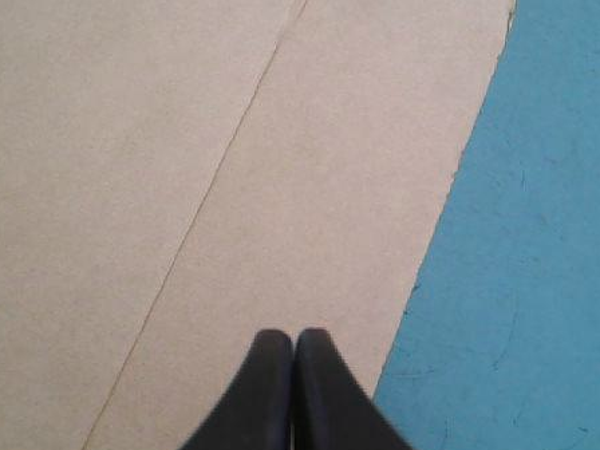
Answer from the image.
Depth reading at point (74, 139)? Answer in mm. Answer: 291mm
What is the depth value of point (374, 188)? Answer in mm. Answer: 299mm
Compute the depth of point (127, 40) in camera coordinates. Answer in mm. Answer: 304mm
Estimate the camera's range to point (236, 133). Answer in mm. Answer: 299mm
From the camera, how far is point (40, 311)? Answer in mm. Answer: 274mm
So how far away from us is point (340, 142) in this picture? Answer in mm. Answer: 303mm
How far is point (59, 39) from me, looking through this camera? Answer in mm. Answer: 301mm
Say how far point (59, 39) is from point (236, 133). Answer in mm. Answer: 93mm
